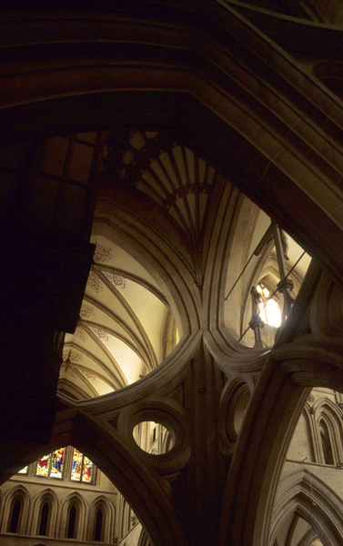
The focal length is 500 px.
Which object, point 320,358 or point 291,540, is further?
point 291,540

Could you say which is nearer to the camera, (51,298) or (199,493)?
(51,298)

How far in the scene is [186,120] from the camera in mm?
5023

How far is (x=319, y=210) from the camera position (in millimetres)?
4609

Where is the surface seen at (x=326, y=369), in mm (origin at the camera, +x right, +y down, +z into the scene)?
(1932, 1199, 6234)

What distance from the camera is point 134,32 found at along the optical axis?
4.20 meters

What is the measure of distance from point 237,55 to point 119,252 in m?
8.11

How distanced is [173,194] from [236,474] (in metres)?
6.01

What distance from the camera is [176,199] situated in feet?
36.1

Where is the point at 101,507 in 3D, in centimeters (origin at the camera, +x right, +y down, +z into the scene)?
(-236, 791, 1684)

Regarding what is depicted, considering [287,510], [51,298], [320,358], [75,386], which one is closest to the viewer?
[51,298]

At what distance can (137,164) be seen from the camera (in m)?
11.0

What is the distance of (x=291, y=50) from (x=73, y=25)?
222 centimetres

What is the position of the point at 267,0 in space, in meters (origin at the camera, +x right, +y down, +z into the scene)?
(1.17, -3.31, 6.06)

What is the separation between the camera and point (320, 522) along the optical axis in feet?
28.8

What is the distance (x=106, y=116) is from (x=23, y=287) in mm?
1702

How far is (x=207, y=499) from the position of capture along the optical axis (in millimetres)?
7371

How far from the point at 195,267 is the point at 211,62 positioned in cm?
618

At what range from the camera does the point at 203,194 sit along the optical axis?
10.8 meters

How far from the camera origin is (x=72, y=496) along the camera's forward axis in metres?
16.5

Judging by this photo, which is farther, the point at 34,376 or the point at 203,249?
the point at 203,249

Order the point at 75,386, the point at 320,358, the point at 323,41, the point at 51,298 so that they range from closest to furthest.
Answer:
the point at 51,298 → the point at 323,41 → the point at 320,358 → the point at 75,386

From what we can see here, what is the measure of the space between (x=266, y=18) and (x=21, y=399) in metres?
4.41
